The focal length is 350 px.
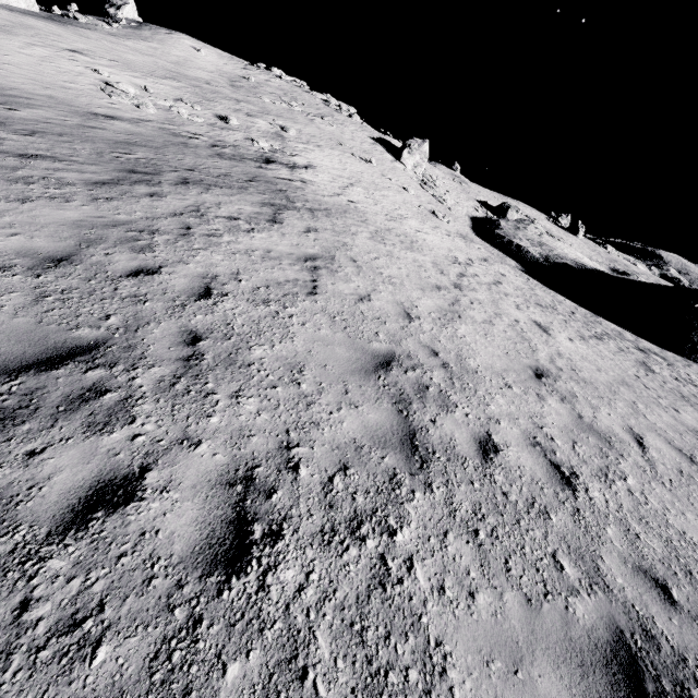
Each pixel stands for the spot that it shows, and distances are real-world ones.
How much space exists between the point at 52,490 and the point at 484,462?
4243 millimetres

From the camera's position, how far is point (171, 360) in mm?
4141

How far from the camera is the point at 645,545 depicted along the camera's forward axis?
13.0 feet

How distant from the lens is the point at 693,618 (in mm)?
3262

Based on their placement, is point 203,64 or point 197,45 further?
point 197,45

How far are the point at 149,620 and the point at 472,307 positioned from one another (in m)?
10.0

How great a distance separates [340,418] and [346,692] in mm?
2414

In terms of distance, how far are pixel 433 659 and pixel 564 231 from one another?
76.2 metres

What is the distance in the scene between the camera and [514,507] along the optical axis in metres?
3.81

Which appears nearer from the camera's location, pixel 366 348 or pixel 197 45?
pixel 366 348

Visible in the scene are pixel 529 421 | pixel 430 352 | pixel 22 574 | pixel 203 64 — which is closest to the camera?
pixel 22 574

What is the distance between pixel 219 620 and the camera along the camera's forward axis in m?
2.21

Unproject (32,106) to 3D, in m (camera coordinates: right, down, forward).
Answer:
(-11.15, -8.54, 12.28)

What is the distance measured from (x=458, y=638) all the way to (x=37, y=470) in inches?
134

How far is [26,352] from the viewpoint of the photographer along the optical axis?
12.0 ft

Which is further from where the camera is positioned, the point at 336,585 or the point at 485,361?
the point at 485,361

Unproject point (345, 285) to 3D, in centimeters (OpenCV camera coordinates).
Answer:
(-9, -144, 787)

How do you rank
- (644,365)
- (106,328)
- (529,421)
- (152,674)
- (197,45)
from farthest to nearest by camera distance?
(197,45)
(644,365)
(529,421)
(106,328)
(152,674)

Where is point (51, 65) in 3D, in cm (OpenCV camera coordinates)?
(-1460, -1390, 1714)

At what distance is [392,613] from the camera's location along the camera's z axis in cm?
254

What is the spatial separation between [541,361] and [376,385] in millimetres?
5527

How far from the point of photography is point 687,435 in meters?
7.59

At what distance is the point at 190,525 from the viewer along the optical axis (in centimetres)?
264
